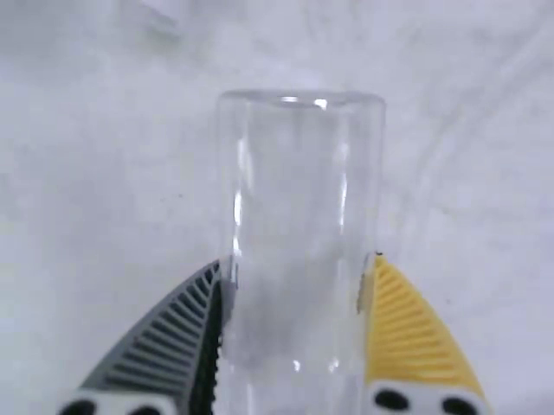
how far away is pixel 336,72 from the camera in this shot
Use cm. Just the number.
12.3
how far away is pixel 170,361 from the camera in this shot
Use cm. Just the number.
8.7
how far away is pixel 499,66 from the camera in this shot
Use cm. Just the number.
11.7
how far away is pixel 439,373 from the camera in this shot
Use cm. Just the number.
8.5
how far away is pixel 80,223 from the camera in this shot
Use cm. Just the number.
15.7
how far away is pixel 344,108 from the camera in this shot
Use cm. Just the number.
12.3
